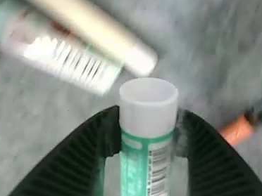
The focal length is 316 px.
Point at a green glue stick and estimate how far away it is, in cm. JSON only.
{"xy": [147, 139], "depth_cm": 11.6}
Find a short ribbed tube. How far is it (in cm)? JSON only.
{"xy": [49, 46], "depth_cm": 15.0}
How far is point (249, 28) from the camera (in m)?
0.15
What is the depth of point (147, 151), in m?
0.12
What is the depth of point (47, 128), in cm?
18.8
